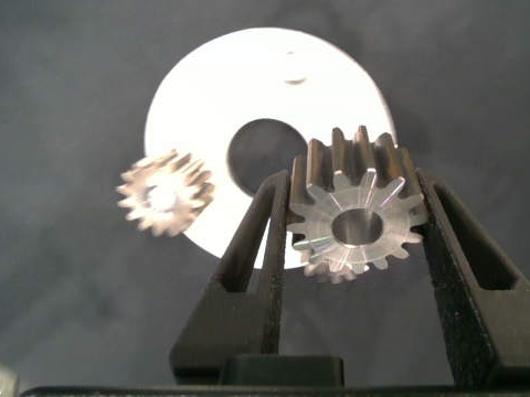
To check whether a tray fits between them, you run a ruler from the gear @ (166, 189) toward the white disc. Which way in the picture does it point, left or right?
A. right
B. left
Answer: A
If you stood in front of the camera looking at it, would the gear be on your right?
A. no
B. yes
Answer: B
